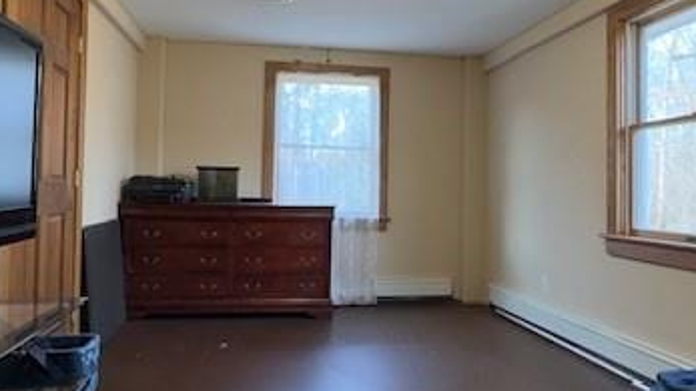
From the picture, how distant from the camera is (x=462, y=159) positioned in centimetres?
543

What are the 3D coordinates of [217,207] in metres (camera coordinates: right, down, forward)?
(-1.04, 0.09, 4.48)

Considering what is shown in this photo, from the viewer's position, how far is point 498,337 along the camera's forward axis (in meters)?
4.09

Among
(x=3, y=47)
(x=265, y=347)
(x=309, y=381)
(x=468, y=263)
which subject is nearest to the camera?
(x=3, y=47)

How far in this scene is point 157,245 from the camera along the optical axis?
14.4ft

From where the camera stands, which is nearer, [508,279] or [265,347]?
[265,347]

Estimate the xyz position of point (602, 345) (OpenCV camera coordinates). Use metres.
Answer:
(1.60, 0.94, 3.55)

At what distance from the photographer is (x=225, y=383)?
9.91ft

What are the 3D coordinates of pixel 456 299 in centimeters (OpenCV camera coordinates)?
(104, 100, 540)

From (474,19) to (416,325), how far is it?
2.39 m

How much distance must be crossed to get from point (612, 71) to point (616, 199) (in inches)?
31.3

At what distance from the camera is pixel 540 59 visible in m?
4.37

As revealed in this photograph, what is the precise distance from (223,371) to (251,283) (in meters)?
1.36

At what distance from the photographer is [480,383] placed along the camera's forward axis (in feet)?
10.1

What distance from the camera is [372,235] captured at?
519cm

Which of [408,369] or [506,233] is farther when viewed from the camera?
[506,233]

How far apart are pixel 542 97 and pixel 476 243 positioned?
1.64m

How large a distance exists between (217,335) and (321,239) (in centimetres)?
115

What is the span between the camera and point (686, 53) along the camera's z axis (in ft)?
9.93

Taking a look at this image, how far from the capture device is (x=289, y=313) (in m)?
4.67

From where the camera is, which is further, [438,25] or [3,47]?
[438,25]

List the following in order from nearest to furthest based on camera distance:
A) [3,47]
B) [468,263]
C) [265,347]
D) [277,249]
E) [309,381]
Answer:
[3,47], [309,381], [265,347], [277,249], [468,263]

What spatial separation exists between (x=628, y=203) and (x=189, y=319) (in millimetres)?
3264
